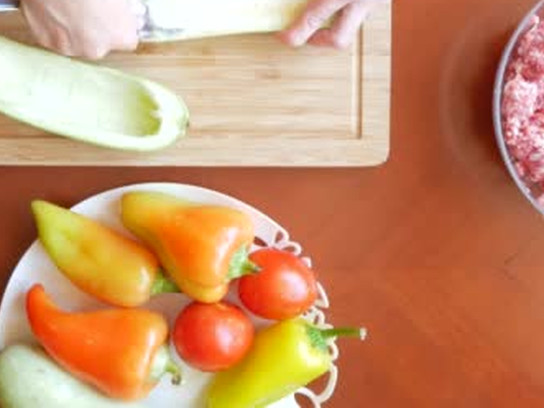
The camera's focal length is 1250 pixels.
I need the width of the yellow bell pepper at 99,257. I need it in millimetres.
To fit around the yellow bell pepper at 99,257, the fingers should spread 49 mm.
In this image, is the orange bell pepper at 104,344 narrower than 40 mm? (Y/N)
N
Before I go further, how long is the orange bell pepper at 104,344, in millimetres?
Tip to tip, the orange bell pepper at 104,344 measures about 118 mm.
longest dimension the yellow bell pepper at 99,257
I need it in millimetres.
The object referred to as the yellow bell pepper at 99,257 is roughly 120 mm long.
